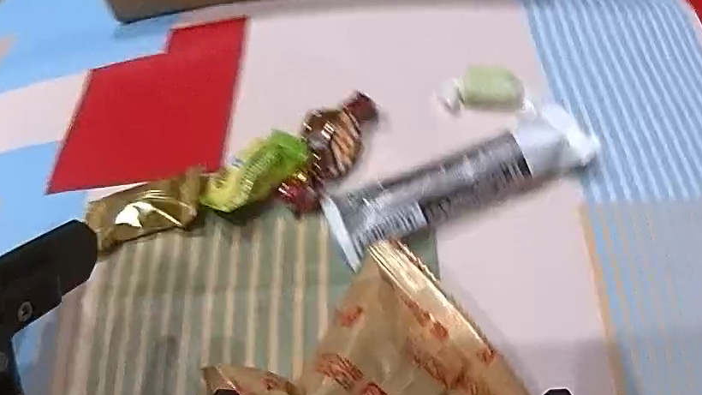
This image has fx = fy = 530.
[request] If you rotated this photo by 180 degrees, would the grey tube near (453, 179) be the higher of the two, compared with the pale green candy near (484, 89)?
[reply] Yes
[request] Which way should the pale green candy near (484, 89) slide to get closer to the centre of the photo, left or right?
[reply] Left
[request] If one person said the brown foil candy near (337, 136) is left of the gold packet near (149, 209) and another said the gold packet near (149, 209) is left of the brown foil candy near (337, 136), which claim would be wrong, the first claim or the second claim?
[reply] The first claim
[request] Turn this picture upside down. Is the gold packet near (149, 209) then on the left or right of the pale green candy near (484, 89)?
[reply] Right
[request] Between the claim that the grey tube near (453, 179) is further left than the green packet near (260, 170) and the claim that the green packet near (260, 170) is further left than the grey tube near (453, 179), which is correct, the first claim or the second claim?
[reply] The second claim
